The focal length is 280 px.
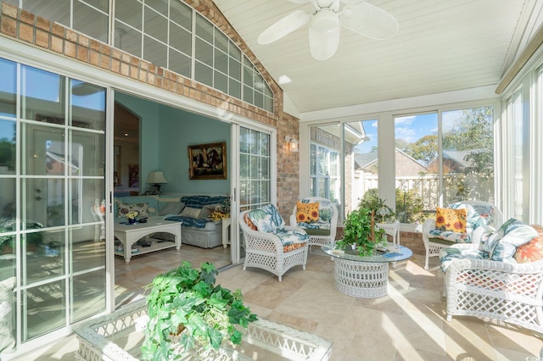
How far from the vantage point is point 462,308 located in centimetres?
245

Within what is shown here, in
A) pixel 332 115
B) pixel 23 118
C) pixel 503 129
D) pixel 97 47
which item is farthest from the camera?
pixel 332 115

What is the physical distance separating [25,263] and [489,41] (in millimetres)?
5154

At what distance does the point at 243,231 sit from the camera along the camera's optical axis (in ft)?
13.0

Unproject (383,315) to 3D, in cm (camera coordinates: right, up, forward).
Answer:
(101, -122, 254)

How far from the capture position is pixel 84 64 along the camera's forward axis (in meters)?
2.31

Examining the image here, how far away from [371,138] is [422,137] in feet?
2.73

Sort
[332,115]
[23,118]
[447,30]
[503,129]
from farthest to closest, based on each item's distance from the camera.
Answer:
[332,115] → [503,129] → [447,30] → [23,118]

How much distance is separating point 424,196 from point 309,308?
3119 mm

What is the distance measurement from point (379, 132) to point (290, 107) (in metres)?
1.68

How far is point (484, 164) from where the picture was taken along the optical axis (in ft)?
14.1

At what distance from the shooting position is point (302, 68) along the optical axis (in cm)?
442

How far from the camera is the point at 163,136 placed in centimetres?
750

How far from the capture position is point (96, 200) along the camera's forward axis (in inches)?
97.1

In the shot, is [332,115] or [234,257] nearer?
[234,257]

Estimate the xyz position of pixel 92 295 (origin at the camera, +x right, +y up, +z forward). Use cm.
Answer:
(-154, -99, 243)

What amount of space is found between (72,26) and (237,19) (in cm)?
214

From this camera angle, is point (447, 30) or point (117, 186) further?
point (117, 186)

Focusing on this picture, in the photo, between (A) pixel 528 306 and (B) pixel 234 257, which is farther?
(B) pixel 234 257

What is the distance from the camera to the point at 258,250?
12.1ft

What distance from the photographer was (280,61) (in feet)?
14.4

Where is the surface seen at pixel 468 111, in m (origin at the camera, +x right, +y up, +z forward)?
(3.07, 1.08, 4.41)

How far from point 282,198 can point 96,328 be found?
375cm
